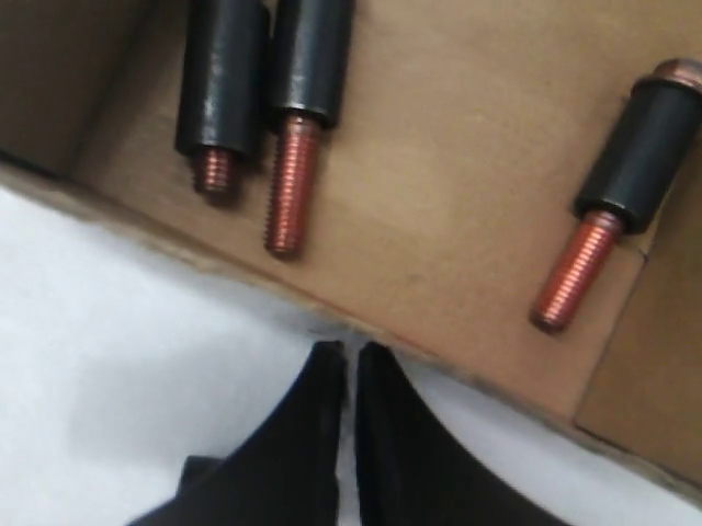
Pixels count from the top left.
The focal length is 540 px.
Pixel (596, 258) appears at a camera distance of 13 centimeters.
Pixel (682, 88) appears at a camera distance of 14 centimeters.
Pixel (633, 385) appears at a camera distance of 13 centimeters.
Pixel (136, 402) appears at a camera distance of 12 centimeters.
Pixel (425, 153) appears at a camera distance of 14 centimeters.
